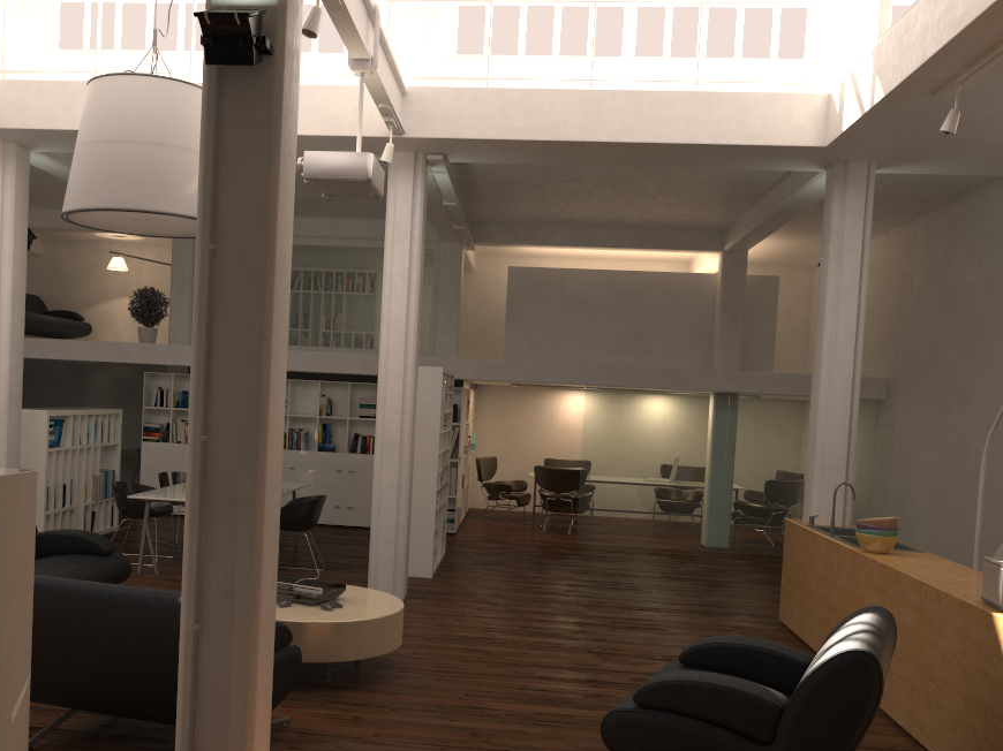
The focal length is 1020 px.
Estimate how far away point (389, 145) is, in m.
10.05
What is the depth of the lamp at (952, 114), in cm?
802.8
